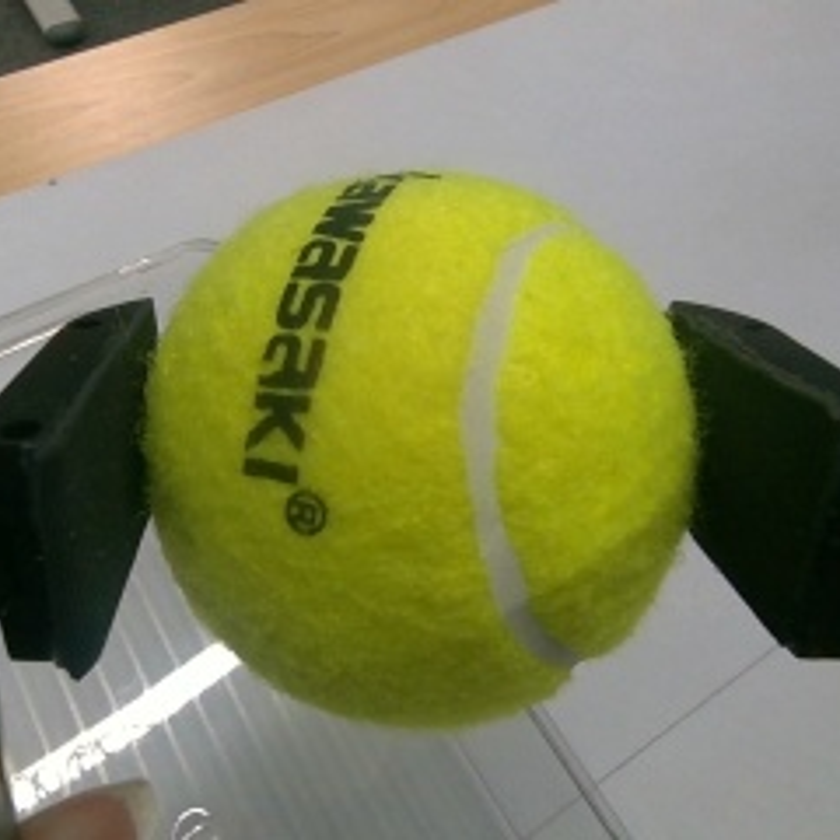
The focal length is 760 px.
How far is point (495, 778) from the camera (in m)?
0.22
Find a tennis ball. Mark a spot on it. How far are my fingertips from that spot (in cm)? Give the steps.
Where the fingertips would meet: pixel (394, 387), depth ≈ 10.8 cm
Tennis ball: pixel (418, 435), depth ≈ 7.6 cm
Forward = object depth − fingertip depth = 7.6 − 10.8 = -3.2 cm
Right of the fingertips ≈ 0.1 cm
Down from the fingertips ≈ 0.6 cm
Total distance = √(forward² + right² + down²) = √((-3.2)² + 0.1² + 0.6²) = 3.3 cm
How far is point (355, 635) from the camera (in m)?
0.08
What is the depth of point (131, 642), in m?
0.23
